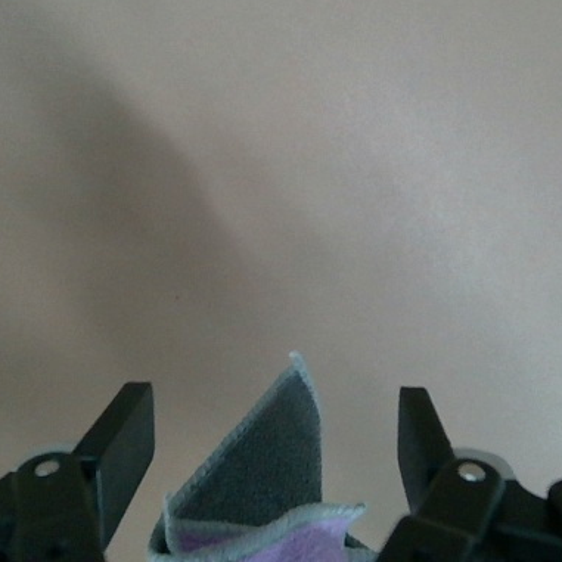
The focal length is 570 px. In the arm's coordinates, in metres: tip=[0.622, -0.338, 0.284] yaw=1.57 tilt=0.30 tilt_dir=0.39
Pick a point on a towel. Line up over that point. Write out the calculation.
Towel: pixel (257, 481)
Where the gripper would land: (251, 165)
Offset right in the image ≈ -0.006 m
Offset up in the image ≈ -0.031 m
Image right, in the arm's axes = (cos(yaw), sin(yaw)) = (cos(1.57), sin(1.57)) = (0.001, 1.000)
Image up, in the arm's axes = (-sin(yaw), cos(yaw)) = (-1.000, 0.001)
Move = offset right · image right + offset up · image up = -0.006 · (0.001, 1.000) + (-0.031) · (-1.000, 0.001) = (0.031, -0.006) m
Target = tip + move = (0.622, -0.338) + (0.031, -0.006) = (0.653, -0.344) m
Length of the move = √(0.031² + (-0.006)²) = 0.032 m
Lined up before the move (within 0.02 m)? 0.032 ≥ 0.02, so no
